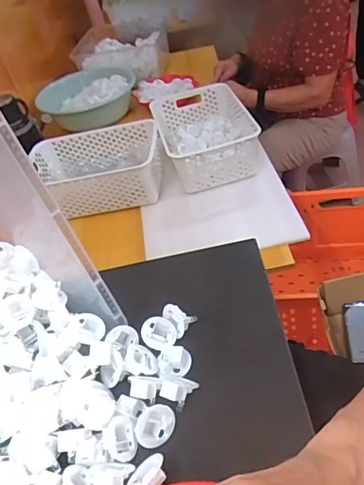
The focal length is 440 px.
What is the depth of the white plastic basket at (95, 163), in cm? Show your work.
Opposite edges: (35, 169), (161, 145)
Physical size ~ 30.6 cm
Size in the image = sqrt((161 - 35)**2 + (169 - 145)**2) = 128 px
Distance from the camera = focal length * physical size / size in the image = 440 * 30.6 / 128 = 105.2 cm
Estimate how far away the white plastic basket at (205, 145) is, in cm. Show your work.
Opposite edges: (196, 88), (226, 185)
Physical size ~ 25.2 cm
Size in the image = sqrt((226 - 196)**2 + (185 - 88)**2) = 102 px
Distance from the camera = focal length * physical size / size in the image = 440 * 25.2 / 102 = 108.7 cm
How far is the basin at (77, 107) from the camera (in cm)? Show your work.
Opposite edges: (34, 99), (135, 82)
Physical size ~ 32.5 cm
Size in the image = sqrt((135 - 34)**2 + (99 - 82)**2) = 102 px
Distance from the camera = focal length * physical size / size in the image = 440 * 32.5 / 102 = 140.2 cm
